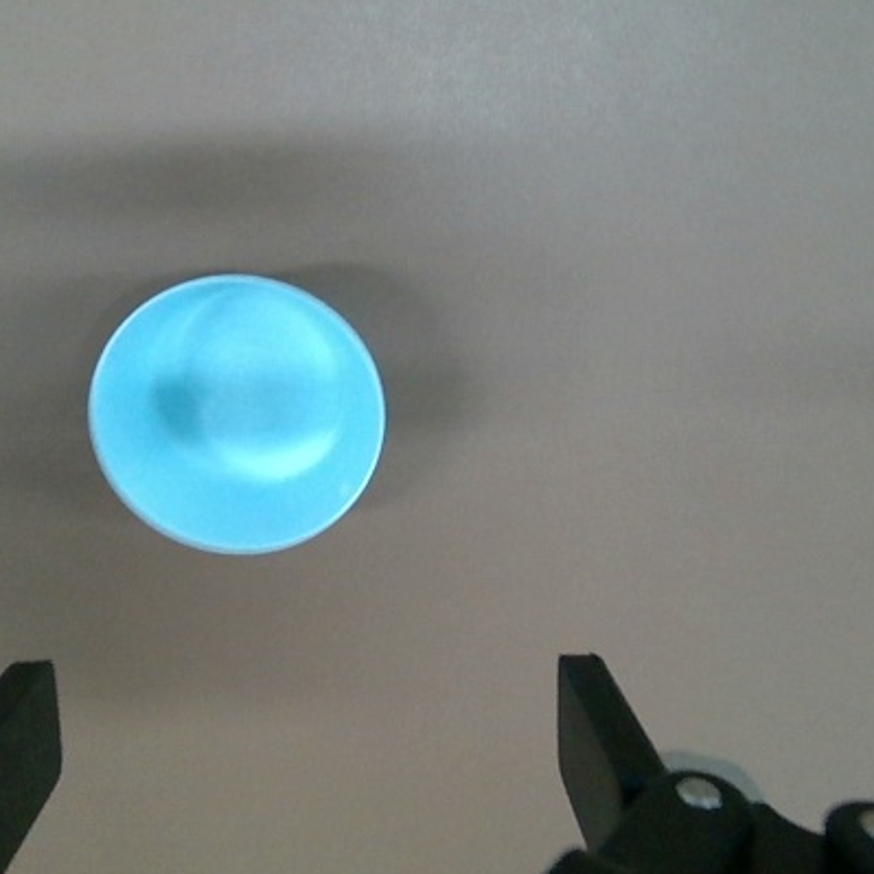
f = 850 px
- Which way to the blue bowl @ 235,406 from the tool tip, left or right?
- left
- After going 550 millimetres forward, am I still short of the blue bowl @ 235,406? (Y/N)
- N
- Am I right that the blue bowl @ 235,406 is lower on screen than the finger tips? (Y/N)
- N
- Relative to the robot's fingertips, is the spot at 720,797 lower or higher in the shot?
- lower
